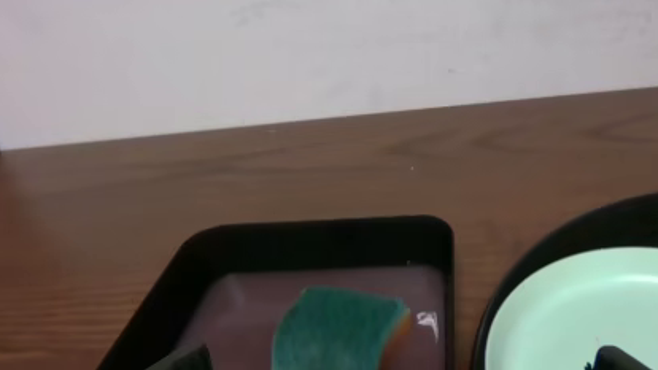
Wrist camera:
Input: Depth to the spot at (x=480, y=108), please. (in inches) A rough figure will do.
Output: 23 inches
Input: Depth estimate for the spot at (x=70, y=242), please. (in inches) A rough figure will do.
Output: 19 inches
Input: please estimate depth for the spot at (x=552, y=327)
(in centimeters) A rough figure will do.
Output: 28 centimeters
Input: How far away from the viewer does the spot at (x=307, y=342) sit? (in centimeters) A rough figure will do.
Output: 29 centimeters
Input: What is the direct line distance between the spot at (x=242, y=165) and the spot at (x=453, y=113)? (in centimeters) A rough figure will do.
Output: 24 centimeters
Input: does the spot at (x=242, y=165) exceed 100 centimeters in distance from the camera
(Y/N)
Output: N
